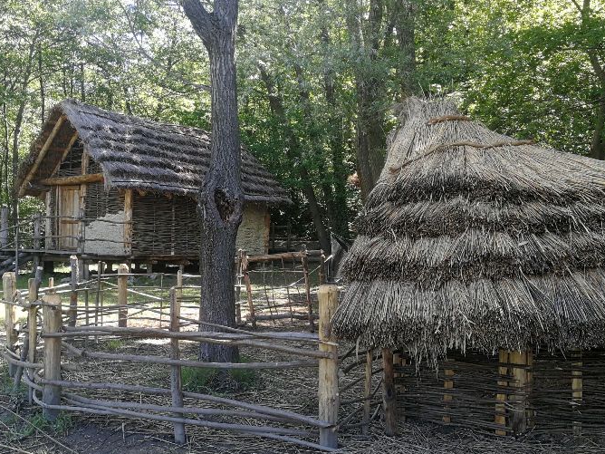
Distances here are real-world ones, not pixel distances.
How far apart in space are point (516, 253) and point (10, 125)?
30.5 m

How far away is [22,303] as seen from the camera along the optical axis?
658cm

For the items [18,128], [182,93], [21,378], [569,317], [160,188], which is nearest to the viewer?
[569,317]

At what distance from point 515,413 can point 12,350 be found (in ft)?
17.9

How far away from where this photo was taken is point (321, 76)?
13.9m

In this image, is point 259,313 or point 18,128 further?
point 18,128

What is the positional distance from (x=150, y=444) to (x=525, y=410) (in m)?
3.16

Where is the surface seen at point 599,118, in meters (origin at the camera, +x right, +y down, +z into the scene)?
(6.49, -2.37, 13.56)

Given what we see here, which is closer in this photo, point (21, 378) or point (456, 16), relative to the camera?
point (21, 378)

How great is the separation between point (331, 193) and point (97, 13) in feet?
32.8

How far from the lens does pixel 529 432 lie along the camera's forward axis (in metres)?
5.11

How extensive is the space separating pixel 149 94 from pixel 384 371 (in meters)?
22.2

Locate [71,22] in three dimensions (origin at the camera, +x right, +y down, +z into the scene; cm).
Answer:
(-540, -478, 1415)

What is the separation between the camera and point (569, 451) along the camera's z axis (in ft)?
15.8

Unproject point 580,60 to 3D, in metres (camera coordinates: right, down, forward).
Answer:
(6.42, -3.85, 14.36)

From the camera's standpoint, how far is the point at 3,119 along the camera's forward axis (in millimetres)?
28404

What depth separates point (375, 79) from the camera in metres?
13.2

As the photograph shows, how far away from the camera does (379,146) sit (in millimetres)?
13522

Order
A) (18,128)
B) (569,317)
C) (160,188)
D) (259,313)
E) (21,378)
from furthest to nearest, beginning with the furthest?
(18,128), (160,188), (259,313), (21,378), (569,317)

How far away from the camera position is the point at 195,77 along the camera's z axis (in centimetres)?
2242

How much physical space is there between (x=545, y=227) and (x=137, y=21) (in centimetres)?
710

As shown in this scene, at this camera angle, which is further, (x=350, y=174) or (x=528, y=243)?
(x=350, y=174)

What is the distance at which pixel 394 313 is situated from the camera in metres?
4.84
